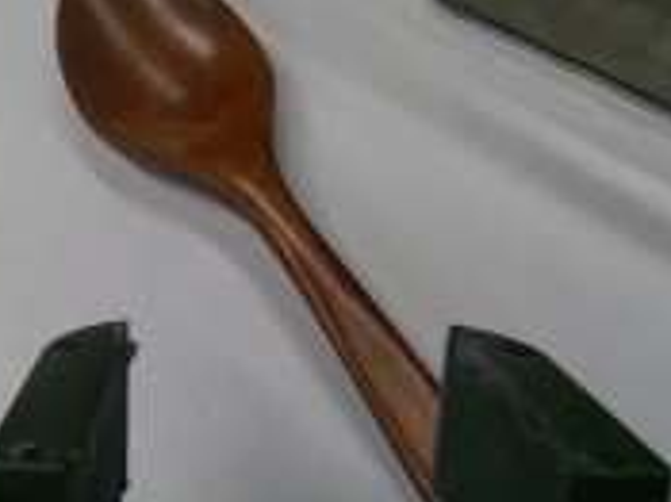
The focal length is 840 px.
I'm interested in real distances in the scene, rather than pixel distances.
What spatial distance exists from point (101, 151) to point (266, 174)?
4.1cm

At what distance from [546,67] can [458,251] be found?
51 mm

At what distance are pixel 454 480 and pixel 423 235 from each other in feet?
0.243

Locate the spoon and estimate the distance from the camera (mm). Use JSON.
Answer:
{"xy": [216, 113], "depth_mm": 169}

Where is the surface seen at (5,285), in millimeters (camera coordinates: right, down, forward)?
(-67, 7, 161)

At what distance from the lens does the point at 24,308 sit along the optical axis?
6.20 inches

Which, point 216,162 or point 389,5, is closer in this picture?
point 216,162

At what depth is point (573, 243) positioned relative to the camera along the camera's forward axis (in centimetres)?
16.1

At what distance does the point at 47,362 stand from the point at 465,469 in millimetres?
47

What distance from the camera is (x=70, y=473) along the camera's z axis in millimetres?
65

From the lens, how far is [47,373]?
3.23 inches

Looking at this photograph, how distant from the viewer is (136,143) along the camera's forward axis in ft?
0.558

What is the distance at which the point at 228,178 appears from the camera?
0.165 meters

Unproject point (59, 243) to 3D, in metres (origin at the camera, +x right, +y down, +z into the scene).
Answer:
(-0.057, -0.002, 0.166)

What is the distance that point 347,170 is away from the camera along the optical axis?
174 millimetres

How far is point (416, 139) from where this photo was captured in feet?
0.582

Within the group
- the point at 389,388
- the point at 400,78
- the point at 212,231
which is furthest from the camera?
the point at 400,78

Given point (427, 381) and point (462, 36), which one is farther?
point (462, 36)
